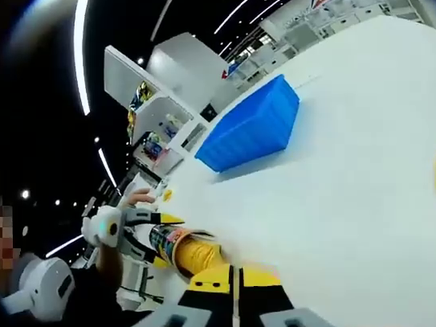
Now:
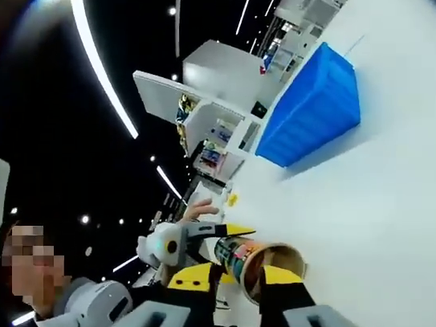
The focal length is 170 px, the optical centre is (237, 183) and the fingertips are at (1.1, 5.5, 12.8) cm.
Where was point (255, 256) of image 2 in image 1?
[182, 240]
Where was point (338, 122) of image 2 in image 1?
[267, 144]
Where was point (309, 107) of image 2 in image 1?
[247, 128]
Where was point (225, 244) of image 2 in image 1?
[159, 231]
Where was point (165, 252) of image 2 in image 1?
[107, 234]
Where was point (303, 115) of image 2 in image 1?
[241, 133]
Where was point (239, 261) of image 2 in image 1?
[170, 244]
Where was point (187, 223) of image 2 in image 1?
[126, 208]
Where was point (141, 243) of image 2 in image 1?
[86, 223]
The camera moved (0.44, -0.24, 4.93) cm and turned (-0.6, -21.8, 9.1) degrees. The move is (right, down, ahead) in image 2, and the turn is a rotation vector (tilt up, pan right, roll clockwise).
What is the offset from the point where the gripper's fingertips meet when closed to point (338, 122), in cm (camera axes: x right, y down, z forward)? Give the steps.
Same point in image 1: (267, 144)
Lens distortion: too large to triangulate
Depth ≈ 18.2 cm
Right of the camera ≈ 13.1 cm
Down from the camera ≈ -8.0 cm
From the fingertips = (right, down, depth) − fingertips = (13.1, -8.0, 18.2) − (1.1, 5.5, 12.8) = (12.0, -13.5, 5.4) cm
Between the fingers? no
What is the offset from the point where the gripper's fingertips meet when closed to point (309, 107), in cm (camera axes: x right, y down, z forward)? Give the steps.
Same point in image 1: (247, 128)
Lens distortion: too large to triangulate
Depth ≈ 18.1 cm
Right of the camera ≈ 8.9 cm
Down from the camera ≈ -9.4 cm
From the fingertips = (right, down, depth) − fingertips = (8.9, -9.4, 18.1) − (1.1, 5.5, 12.8) = (7.8, -14.9, 5.3) cm
Between the fingers? no
